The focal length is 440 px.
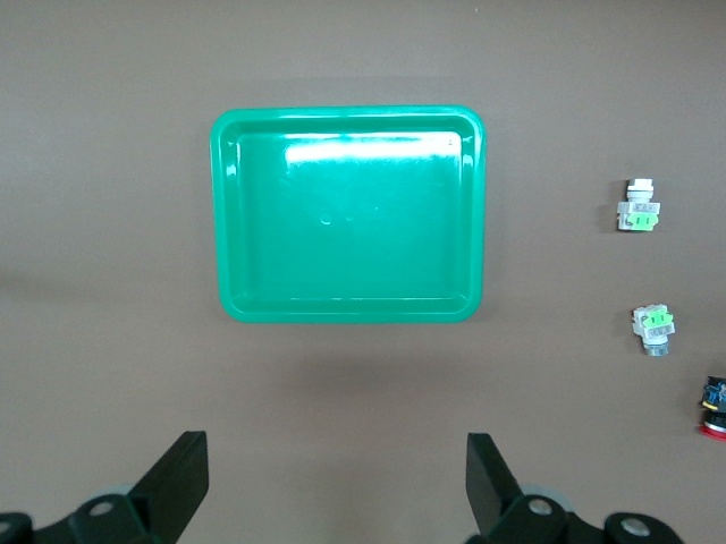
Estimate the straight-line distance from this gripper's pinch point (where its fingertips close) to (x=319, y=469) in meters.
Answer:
0.532

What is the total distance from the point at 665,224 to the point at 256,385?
58.4cm

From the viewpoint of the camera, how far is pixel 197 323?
60.6cm

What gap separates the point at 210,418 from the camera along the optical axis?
63.4cm

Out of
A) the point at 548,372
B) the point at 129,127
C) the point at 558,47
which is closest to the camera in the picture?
the point at 558,47

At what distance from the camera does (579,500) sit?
0.636m

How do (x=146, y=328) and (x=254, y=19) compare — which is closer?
(x=254, y=19)

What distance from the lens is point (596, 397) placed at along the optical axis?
60.6 centimetres

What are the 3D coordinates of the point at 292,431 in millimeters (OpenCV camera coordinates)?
(-107, 223, 633)

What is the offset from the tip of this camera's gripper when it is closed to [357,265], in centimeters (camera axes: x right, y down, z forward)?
(-0.1, -7.7, 41.5)

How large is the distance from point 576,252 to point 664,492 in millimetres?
383

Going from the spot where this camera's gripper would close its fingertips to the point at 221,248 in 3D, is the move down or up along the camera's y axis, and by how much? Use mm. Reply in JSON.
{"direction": "up", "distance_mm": 97}

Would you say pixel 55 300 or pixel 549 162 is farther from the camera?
pixel 55 300

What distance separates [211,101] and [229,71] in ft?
0.139

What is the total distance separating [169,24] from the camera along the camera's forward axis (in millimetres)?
532

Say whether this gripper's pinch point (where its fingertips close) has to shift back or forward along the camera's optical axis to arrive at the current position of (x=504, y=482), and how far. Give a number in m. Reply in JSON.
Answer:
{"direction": "back", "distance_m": 0.047}

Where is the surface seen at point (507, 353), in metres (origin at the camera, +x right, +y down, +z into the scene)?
(0.192, 0.104, 0.598)

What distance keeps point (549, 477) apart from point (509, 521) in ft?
2.045

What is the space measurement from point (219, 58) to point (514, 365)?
0.551m

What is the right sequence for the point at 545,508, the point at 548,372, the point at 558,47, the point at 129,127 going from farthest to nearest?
1. the point at 548,372
2. the point at 129,127
3. the point at 558,47
4. the point at 545,508

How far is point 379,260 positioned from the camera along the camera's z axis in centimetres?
57.7

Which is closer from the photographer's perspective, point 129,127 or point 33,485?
point 129,127

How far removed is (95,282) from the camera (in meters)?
0.600

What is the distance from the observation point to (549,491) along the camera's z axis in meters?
0.627

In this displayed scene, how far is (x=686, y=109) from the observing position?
53.1 cm

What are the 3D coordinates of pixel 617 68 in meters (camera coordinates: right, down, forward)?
(0.302, -0.251, 0.524)
